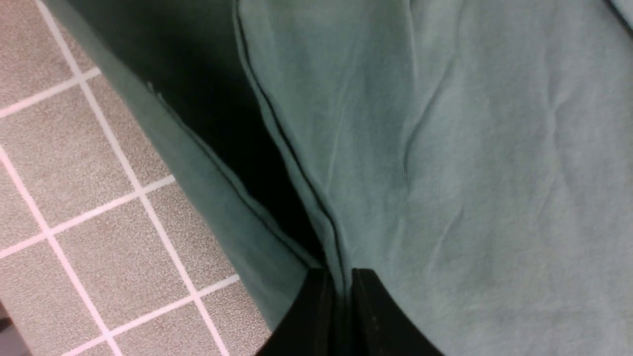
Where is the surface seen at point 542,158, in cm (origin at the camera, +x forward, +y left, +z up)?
(18.6, -8.9, 1.1)

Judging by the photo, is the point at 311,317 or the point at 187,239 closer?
the point at 311,317

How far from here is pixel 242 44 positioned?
166mm

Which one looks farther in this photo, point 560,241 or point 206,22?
point 560,241

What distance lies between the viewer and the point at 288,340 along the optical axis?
81 millimetres

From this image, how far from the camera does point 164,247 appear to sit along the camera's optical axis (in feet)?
0.602

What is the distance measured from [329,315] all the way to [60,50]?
147 millimetres

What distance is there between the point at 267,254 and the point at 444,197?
0.076 meters

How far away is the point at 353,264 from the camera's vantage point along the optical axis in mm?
184

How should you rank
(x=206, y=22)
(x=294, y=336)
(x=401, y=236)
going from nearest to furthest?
(x=294, y=336) → (x=206, y=22) → (x=401, y=236)

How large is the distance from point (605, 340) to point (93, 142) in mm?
234

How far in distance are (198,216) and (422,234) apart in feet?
0.302

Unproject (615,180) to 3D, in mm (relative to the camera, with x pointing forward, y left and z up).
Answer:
(191, -122, 2)

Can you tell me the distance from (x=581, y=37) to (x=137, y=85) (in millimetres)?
173

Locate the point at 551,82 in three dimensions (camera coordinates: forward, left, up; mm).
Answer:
(180, -90, 41)

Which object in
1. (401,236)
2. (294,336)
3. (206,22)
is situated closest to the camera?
(294,336)

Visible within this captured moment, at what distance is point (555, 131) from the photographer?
183 mm

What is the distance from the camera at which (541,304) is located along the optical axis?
198mm

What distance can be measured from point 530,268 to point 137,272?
16.6 centimetres

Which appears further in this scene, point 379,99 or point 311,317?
point 379,99

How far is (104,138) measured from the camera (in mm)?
174

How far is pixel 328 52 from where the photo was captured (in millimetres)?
172

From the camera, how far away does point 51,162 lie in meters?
0.174
